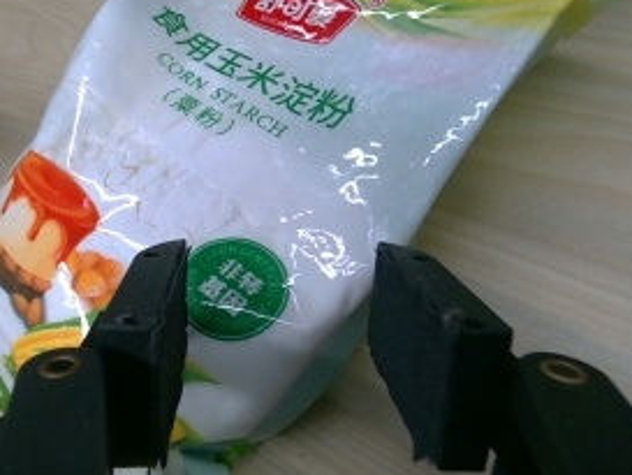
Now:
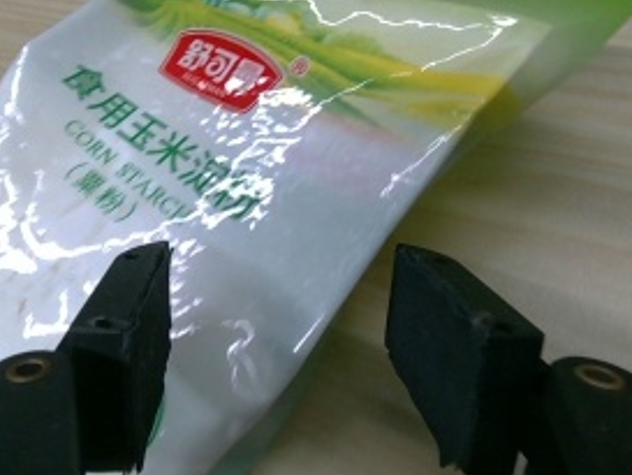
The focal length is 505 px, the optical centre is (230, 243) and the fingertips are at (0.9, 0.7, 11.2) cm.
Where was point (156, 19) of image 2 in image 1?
out of view
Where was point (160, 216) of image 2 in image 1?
[259, 130]
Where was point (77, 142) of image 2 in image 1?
[170, 71]
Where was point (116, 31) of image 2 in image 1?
out of view
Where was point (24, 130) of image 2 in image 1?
[120, 60]
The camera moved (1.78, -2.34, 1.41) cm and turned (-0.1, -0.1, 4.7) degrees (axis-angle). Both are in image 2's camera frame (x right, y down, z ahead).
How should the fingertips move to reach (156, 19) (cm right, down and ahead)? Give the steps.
Same point in image 1: out of view, so can't triangulate
Depth by eye ≈ 14.5 cm
Right of the camera = (x − centre x) × depth ÷ focal length = (156 − 230) × 14.5 ÷ 505 = -2.1 cm
Down from the camera = (y − centre y) × depth ÷ focal length = (19 − 243) × 14.5 ÷ 505 = -6.4 cm
From the fingertips = (right, down, depth) − fingertips = (-2.1, -6.4, 14.5) − (0.9, 0.7, 11.2) = (-3.0, -7.1, 3.3) cm
Between the fingers? no
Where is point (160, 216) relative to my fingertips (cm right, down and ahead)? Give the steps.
Same point in image 1: (259, 130)
Lens distortion: small
Without the rotation = (259, 130) rotated by (0.1, 0.1, -4.7) degrees = (250, 127)
Disparity in x = 250 − 160 = 90 px
Pixels from centre = 250 − 230 = 20 px
Depth = (focal length × move right − pixels from centre × move ahead) ÷ disparity = (505 × 1.78 − 20 × 1.41) ÷ 90 = (898.9 − 28.2) ÷ 90 = 870.7 ÷ 90 = 9.7 cm
Right of the camera = (x − centre x) × depth ÷ focal length = (160 − 230) × 9.7 ÷ 505 = -1.3 cm
Down from the camera = (y − centre y) × depth ÷ focal length = (216 − 243) × 9.7 ÷ 505 = -0.5 cm
From the fingertips = (right, down, depth) − fingertips = (-1.3, -0.5, 9.7) − (0.9, 0.7, 11.2) = (-2.2, -1.2, -1.5) cm
Between the fingers? maybe
